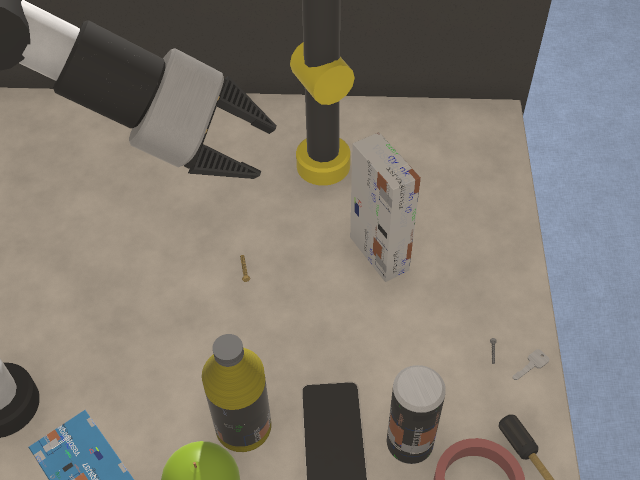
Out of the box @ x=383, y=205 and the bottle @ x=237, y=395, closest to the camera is the bottle.
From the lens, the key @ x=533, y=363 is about 0.96 m away.
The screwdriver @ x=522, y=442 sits 0.88 m from the camera.
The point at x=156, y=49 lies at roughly 1.22 m from the camera.
